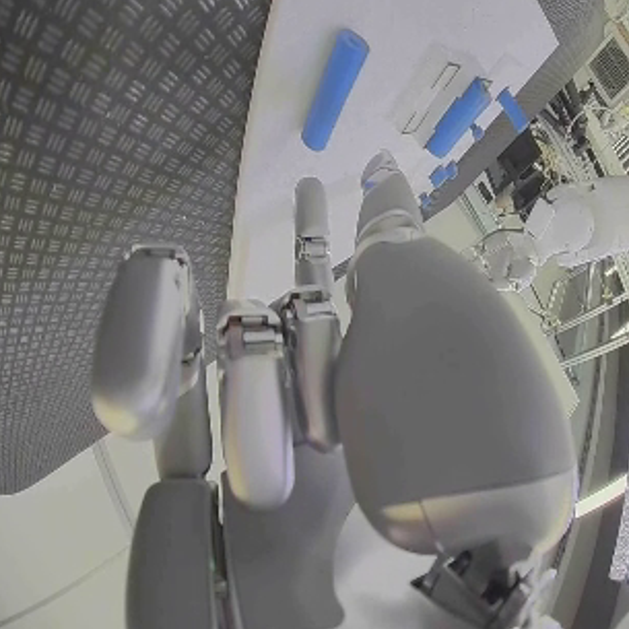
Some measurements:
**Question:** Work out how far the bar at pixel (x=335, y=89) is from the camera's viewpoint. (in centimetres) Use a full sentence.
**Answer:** The range from the camera to the bar at pixel (x=335, y=89) is 10.1 cm.

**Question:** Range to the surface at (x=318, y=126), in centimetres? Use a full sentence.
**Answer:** The z-distance from the camera to the surface at (x=318, y=126) is 11.7 cm.

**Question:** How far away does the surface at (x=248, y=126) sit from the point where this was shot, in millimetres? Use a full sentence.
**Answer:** Relative to the camera, the surface at (x=248, y=126) sits at a depth of 116 mm.

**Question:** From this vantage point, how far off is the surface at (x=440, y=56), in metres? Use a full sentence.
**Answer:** Along the camera's viewing axis, the surface at (x=440, y=56) is 0.124 m out.

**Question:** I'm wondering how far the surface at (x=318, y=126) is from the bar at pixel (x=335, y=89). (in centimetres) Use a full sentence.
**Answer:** The distance from the bar at pixel (x=335, y=89) to the surface at (x=318, y=126) is 1.8 cm.

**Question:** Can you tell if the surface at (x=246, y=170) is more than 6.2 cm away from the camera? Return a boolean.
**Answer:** True

